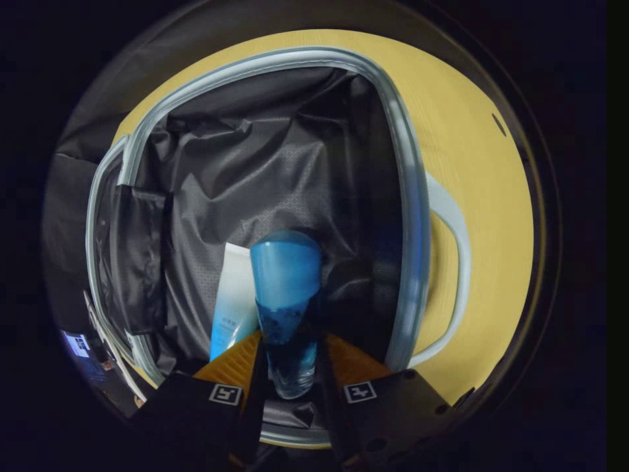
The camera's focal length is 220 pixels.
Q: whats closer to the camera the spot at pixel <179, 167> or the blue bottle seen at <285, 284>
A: blue bottle seen at <285, 284>
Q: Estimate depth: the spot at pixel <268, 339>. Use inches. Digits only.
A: 4.4
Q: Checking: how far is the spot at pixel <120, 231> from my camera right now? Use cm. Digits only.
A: 13.4
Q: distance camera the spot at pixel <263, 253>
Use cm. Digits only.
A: 10.5
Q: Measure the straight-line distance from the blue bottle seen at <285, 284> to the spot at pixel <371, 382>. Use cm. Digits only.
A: 7.1
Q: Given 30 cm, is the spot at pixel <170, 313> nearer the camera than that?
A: Yes
